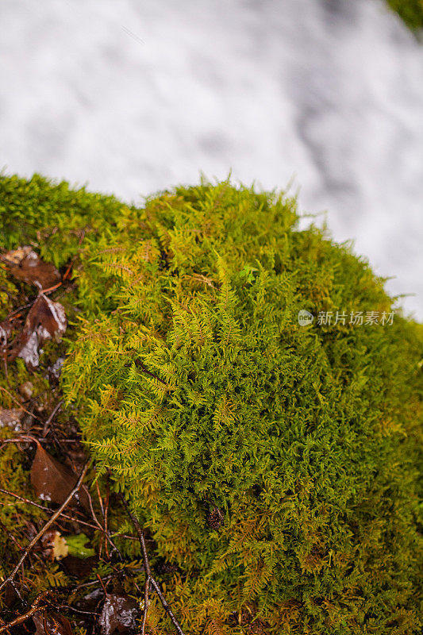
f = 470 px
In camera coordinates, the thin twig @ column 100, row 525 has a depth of 28 cm.
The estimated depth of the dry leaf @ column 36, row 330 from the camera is 30 cm.
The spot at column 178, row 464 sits 24 cm from the camera.
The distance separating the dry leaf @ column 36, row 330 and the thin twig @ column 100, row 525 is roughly 12 cm.
